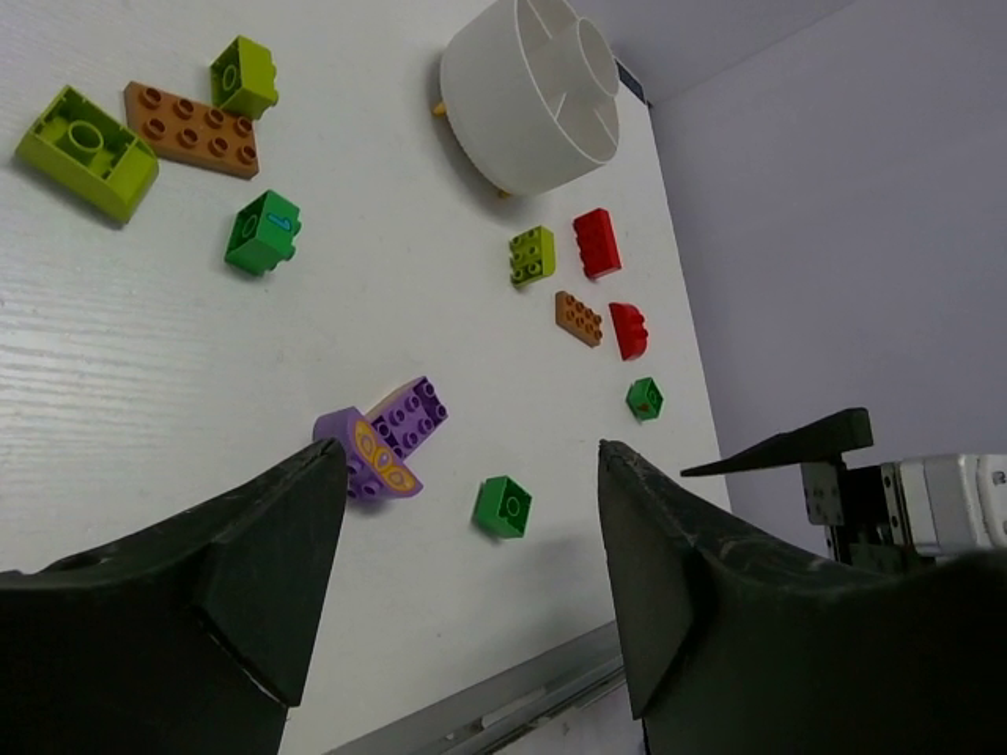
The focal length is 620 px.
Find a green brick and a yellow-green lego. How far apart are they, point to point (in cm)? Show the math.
Green brick: pixel (501, 504), depth ≈ 42.3 cm
Yellow-green lego: pixel (79, 145), depth ≈ 25.6 cm
Difference in the image plane ≈ 25.6 cm
Depth difference = 42.3 - 25.6 = 16.7 cm
Distance = √(difference in the image plane² + depth difference²) = √(25.6² + 16.7²) = 30.6 cm
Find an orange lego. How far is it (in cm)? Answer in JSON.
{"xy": [186, 132], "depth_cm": 30.9}
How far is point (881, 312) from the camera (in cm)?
76.1
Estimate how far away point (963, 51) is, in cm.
73.1
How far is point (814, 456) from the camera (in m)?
0.34
